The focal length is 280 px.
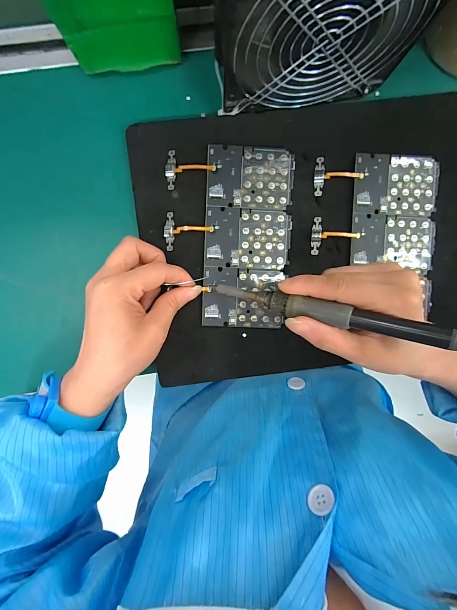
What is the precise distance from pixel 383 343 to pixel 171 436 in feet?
0.89

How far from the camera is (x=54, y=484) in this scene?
218 millimetres

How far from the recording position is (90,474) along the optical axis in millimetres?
231

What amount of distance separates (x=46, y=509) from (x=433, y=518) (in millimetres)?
272

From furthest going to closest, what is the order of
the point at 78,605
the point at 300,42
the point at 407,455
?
the point at 407,455 → the point at 300,42 → the point at 78,605

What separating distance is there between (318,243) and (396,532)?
8.77 inches

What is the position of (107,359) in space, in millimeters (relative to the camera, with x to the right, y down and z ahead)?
(-90, 40, 211)

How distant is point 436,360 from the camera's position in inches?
8.35

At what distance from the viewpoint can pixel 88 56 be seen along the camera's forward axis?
0.24 m

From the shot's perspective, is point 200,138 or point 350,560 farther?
point 200,138

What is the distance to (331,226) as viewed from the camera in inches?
10.67

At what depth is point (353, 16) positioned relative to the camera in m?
0.19

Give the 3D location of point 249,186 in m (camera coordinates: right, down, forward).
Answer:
(0.019, -0.111, 0.264)

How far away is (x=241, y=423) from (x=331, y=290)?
0.17m

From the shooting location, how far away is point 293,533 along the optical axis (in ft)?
0.64

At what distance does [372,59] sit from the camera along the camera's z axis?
0.22 meters

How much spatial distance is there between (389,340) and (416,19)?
0.22m

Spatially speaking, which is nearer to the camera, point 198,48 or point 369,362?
point 369,362

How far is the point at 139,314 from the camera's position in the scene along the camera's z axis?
0.736ft

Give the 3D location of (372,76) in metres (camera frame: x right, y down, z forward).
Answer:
(0.125, -0.199, 0.247)

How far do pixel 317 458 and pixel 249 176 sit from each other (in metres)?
0.25

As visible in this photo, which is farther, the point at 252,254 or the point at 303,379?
the point at 303,379

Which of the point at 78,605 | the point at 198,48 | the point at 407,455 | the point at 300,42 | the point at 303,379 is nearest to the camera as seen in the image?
the point at 78,605
